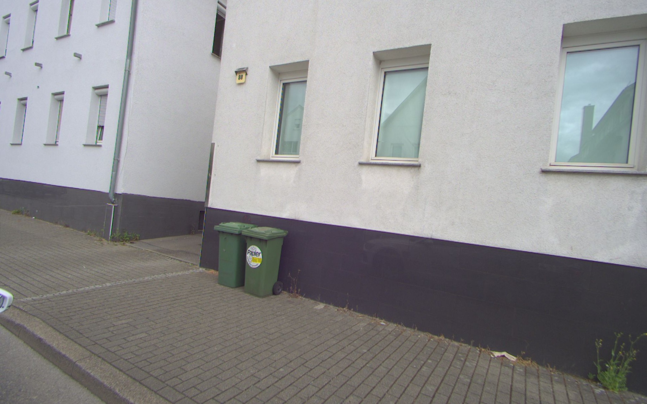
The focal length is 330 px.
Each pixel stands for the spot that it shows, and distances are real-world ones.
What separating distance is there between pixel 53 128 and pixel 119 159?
3963 mm

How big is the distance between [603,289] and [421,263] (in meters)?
1.74

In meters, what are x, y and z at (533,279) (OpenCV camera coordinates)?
(2.16, 0.69, 3.45)

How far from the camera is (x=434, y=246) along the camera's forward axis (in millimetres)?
3961

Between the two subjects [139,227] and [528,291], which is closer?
[528,291]

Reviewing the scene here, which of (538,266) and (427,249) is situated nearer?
(538,266)

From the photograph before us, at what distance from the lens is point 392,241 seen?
4.19 m

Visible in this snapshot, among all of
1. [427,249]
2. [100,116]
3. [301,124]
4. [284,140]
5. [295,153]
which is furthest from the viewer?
[100,116]

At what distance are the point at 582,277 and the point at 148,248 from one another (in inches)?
297

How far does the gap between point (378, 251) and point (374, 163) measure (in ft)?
3.99

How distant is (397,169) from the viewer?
428 cm

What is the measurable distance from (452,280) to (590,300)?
1266 millimetres

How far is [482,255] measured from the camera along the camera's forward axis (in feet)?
12.2

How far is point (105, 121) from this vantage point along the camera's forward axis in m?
7.97

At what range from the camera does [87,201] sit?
8186 mm

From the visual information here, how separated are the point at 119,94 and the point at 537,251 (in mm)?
8765

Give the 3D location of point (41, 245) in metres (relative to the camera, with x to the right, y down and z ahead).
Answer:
(-5.56, 0.65, 6.52)

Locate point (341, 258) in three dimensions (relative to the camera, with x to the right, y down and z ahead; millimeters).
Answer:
(221, 633, 4574)

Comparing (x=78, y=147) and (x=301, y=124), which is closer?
(x=301, y=124)

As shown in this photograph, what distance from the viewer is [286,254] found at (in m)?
5.00

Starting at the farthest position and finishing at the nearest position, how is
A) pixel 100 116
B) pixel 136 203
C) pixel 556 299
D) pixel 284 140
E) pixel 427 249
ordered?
pixel 100 116, pixel 136 203, pixel 284 140, pixel 427 249, pixel 556 299

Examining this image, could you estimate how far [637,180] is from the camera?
10.2 ft

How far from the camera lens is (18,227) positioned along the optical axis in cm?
813
